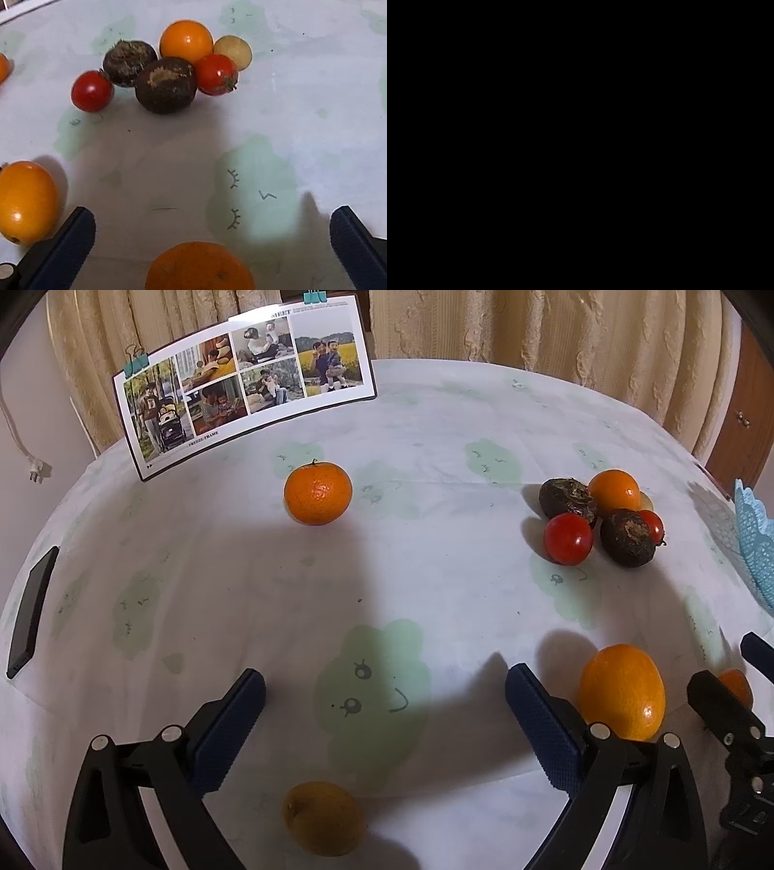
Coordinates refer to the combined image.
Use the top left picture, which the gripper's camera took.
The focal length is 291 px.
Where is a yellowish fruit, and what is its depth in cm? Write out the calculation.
Location: (234, 51)
Edge pixels: (218, 39), (250, 62)
Apparent size = √((250 - 218)² + (62 - 39)²) = 39 px
True size ≈ 2.8 cm
Depth = focal length · true size / apparent size = 291 · 2.8 / 39 = 20.9 cm
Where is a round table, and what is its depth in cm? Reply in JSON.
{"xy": [307, 8], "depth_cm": 26.9}
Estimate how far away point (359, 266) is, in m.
0.08
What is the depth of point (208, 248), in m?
0.10
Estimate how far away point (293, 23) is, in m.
0.25
